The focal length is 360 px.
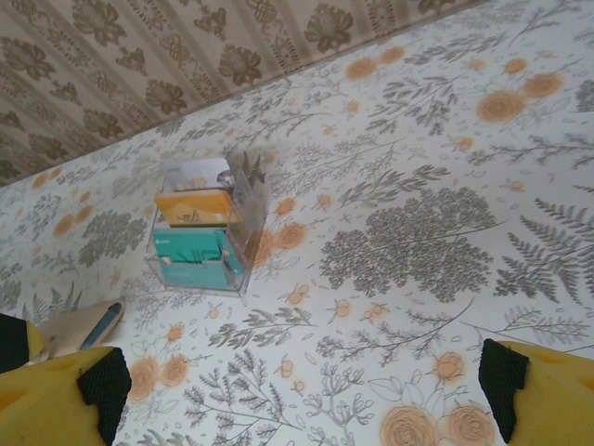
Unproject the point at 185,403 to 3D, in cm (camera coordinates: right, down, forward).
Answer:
(-10.5, 16.5, 32.8)

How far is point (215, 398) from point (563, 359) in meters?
0.30

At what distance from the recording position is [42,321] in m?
0.47

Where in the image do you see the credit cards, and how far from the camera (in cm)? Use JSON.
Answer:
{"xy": [193, 233], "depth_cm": 35.5}

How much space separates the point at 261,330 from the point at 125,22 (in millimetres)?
446

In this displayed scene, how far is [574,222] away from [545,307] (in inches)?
2.85

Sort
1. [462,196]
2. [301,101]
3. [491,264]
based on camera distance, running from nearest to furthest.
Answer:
[491,264] < [462,196] < [301,101]

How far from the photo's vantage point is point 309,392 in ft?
0.95

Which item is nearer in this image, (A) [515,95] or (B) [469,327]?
(B) [469,327]

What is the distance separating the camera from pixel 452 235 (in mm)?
307

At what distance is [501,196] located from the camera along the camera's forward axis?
306 millimetres

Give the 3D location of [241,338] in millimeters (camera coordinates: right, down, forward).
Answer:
(-54, 108, 338)

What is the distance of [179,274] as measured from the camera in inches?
14.90

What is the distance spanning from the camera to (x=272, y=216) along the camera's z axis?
39.9 centimetres

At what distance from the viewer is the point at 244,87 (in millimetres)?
574

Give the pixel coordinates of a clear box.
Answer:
(252, 212)

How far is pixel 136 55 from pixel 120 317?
0.37m

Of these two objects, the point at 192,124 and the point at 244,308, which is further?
the point at 192,124

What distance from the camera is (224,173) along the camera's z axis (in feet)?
1.20
